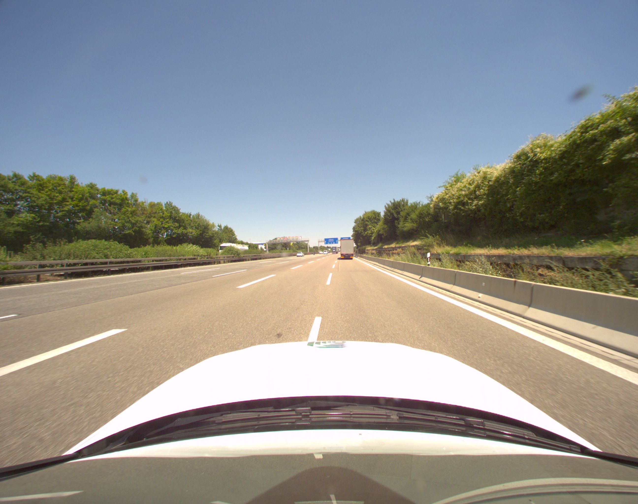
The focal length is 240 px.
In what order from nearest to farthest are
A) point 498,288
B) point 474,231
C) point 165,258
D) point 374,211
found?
point 498,288
point 474,231
point 165,258
point 374,211

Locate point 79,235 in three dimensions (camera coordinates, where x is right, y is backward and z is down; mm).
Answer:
(-38584, -37732, -2312)

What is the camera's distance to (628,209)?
6155 millimetres

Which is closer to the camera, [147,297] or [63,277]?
[147,297]

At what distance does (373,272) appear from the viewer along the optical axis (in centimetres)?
1797

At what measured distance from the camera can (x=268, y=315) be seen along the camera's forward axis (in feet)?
19.5

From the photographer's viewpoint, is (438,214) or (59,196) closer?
(438,214)

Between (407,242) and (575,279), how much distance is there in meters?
17.8

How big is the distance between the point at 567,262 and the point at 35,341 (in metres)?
11.5

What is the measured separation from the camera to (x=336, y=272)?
59.5 ft

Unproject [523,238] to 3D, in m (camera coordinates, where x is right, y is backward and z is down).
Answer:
(8.06, -9.62, -0.48)

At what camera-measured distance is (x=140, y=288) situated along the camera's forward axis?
35.5 ft

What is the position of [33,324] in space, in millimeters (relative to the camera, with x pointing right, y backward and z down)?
(-6546, -5381, 1637)

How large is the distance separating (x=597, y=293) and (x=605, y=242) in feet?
9.66

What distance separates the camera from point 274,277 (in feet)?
50.1

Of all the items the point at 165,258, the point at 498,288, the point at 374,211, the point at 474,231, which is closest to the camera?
the point at 498,288

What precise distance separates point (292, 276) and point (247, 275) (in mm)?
3433

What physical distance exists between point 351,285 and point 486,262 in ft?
17.4

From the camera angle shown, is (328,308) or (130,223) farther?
(130,223)

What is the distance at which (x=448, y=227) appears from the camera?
53.0 ft

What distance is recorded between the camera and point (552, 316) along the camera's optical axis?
479 centimetres

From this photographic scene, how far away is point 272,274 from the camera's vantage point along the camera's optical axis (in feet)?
56.1

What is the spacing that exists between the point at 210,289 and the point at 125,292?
3180mm
